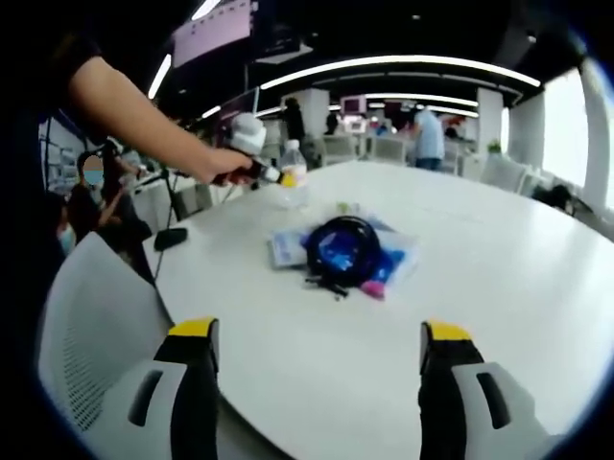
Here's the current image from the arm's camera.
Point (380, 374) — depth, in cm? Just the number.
15.4
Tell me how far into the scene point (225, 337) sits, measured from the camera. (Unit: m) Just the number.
0.200
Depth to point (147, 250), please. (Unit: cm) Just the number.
38.3
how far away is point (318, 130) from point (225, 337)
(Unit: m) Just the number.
5.641
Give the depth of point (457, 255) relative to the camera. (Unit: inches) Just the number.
12.0
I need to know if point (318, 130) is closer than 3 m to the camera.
Nope.
